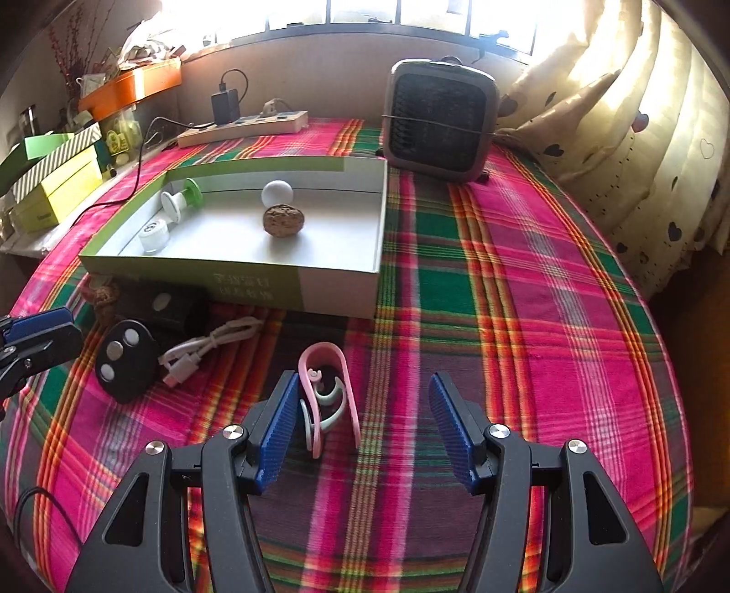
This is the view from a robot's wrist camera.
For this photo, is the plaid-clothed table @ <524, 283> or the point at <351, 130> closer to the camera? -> the plaid-clothed table @ <524, 283>
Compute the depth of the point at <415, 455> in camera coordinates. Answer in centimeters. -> 10.9 cm
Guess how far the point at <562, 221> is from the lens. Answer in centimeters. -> 25.3 cm
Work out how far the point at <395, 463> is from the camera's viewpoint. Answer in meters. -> 0.106 m
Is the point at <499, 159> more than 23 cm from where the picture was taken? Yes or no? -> yes
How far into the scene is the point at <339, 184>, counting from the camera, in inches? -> 9.3 in
